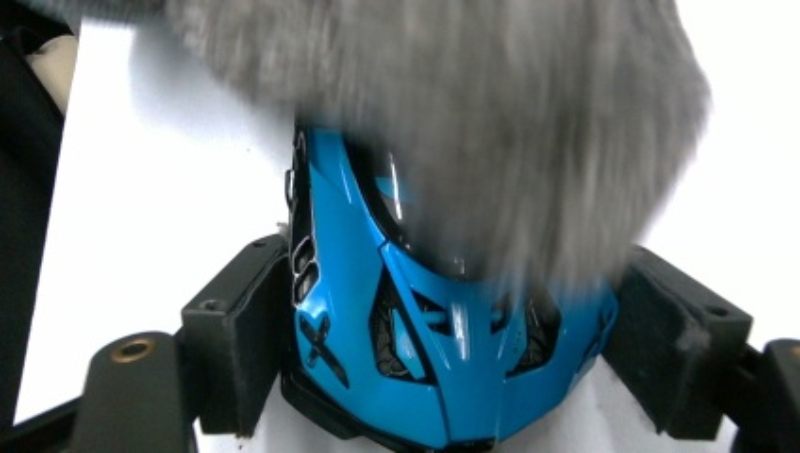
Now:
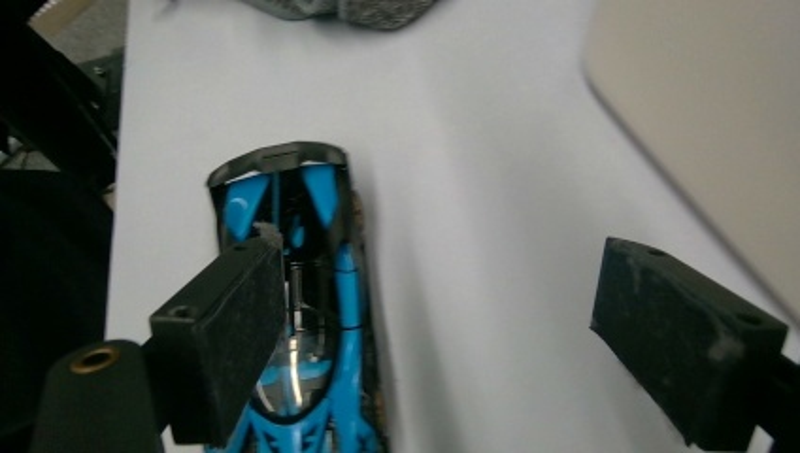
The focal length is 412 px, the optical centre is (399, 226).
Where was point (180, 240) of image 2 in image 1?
[198, 111]
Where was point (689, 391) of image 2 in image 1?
on the gripper
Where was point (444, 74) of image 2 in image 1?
out of view
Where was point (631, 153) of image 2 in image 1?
out of view
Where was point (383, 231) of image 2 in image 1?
hidden
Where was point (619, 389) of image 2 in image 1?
out of view
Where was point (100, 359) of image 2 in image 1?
on the gripper
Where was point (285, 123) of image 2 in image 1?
out of view
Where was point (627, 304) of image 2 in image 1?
on the gripper
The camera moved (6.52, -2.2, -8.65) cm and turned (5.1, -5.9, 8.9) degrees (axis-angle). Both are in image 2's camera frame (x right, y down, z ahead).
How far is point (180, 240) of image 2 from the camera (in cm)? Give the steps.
Same point in image 1: (198, 111)
Lens distortion: small
Without the rotation = (198, 111) rotated by (-5.1, 5.9, -8.9) degrees = (239, 181)
Shift in x = 239 - 180 = 59 px
Pixels from centre = 239 - 399 = -160 px
Depth = (focal length × move right - pixels from centre × move ahead) / shift = (412 × 6.52 - (-160) × (-8.65)) / 59 = (2686.24 - 1384) / 59 = 1302.24 / 59 = 22.1 cm
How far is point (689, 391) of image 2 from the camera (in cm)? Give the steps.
Same point in image 1: it moves with the camera, so can't triangulate
Depth ≈ 7.2 cm
